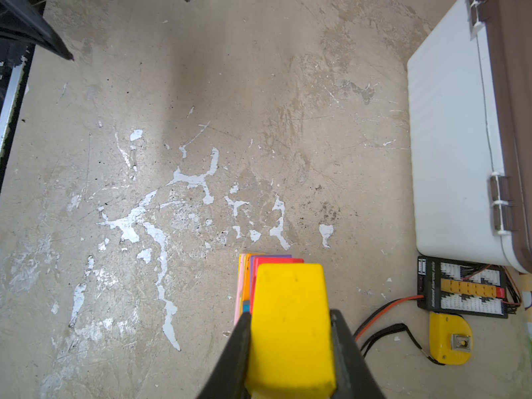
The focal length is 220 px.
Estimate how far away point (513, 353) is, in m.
0.34
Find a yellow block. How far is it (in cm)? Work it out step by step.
Position in the image: (290, 366)
Endpoints: (251, 331), (330, 331)
Span in the image = 330 - 251 = 79 px
Actual span: about 2.9 cm
Depth = focal length * actual span / span in the image = 220 * 2.9 / 79 = 8.1 cm
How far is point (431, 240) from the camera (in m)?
0.30
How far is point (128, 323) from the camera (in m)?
0.25
